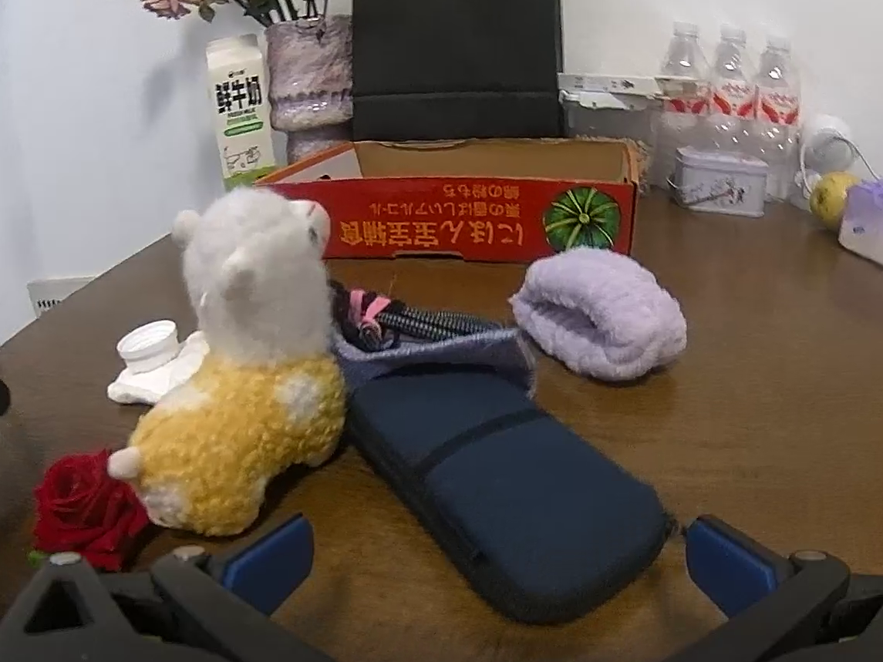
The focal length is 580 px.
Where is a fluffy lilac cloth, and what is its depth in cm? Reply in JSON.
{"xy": [592, 309], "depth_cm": 27.7}
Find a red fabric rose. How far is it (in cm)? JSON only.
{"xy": [91, 514], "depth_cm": 17.1}
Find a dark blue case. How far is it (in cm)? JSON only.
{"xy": [549, 528], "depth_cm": 17.5}
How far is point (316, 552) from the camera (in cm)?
19.9
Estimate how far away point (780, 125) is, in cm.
61.0
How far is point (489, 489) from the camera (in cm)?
18.8
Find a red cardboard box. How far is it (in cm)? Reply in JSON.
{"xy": [481, 201], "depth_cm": 42.3}
